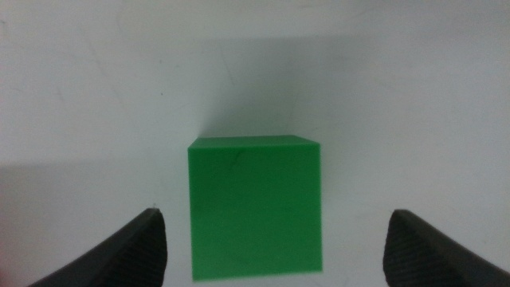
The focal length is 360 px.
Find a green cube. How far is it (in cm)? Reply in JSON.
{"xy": [256, 172], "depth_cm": 13.7}
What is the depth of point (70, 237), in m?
0.17
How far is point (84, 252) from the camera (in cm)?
17.5
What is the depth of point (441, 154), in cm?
19.0
